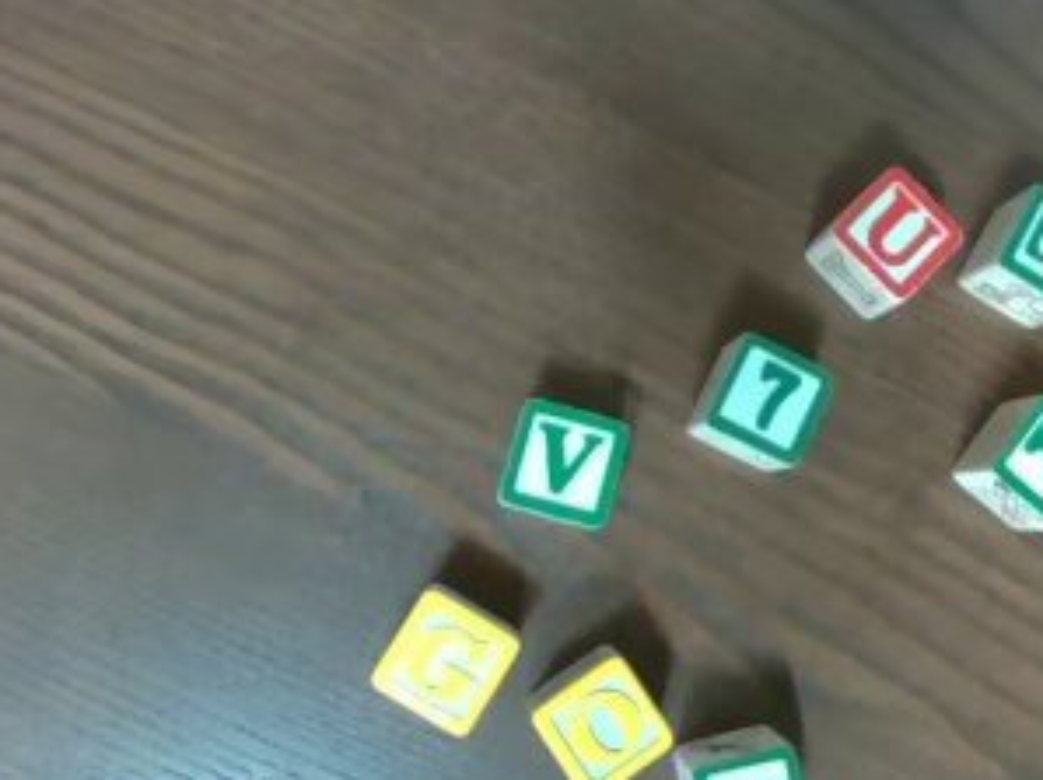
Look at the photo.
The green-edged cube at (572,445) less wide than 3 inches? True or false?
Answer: true
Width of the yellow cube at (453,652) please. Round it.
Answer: 1 inch
